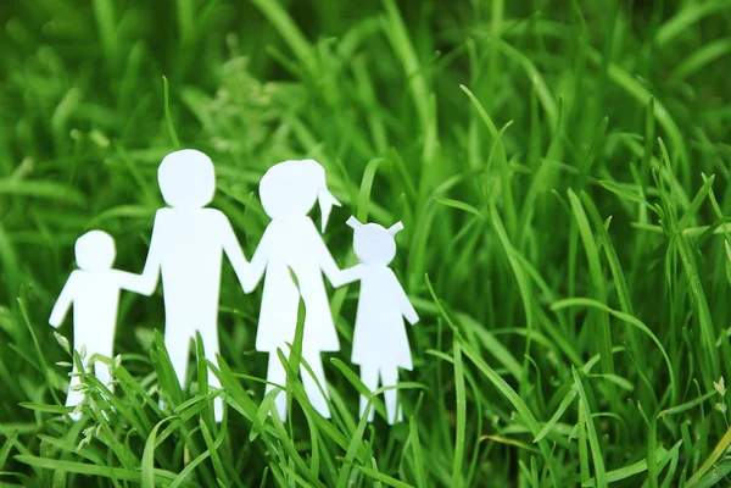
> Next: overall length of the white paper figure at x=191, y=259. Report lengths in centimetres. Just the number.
9
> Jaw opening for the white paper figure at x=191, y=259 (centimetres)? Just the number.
3
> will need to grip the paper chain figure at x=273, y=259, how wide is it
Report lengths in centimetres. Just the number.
11
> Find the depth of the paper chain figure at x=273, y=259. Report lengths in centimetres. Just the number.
37
